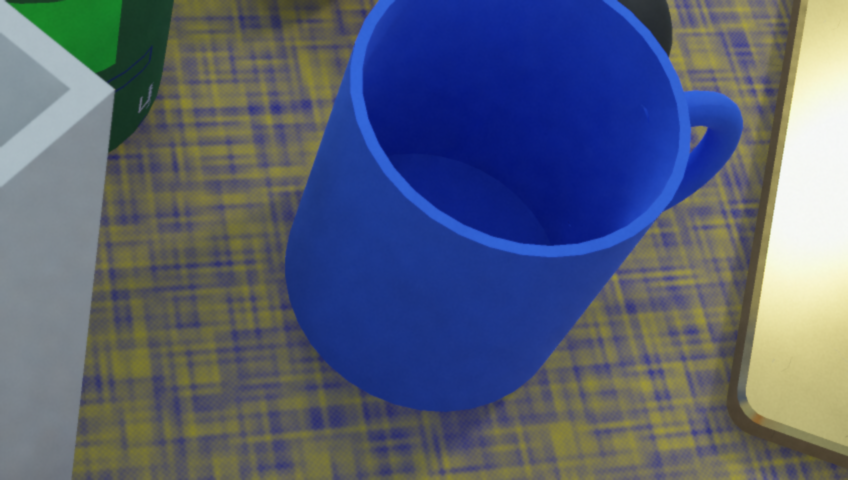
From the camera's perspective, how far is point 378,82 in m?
0.428

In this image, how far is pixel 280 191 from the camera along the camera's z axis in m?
0.469

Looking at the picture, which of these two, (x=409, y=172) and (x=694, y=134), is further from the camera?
(x=694, y=134)

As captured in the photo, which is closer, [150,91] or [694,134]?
[150,91]

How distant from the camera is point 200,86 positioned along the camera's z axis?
48.0 centimetres

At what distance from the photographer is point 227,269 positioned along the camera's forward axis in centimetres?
45.2

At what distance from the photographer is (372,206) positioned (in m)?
0.373

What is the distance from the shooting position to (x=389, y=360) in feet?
1.384

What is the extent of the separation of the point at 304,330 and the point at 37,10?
12.7 cm

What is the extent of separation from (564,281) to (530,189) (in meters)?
0.105

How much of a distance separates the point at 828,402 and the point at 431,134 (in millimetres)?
149

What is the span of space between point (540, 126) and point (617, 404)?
0.291 ft

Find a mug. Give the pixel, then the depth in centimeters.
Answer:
[502, 164], 47.8 centimeters

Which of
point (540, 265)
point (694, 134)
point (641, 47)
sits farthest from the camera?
point (694, 134)

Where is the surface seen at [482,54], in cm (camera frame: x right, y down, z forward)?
(1.7, -5.4, 43.5)

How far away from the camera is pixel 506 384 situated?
1.444 ft

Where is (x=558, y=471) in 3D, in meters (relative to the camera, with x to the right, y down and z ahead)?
(0.040, 0.069, 0.447)

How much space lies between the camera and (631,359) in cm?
47.1
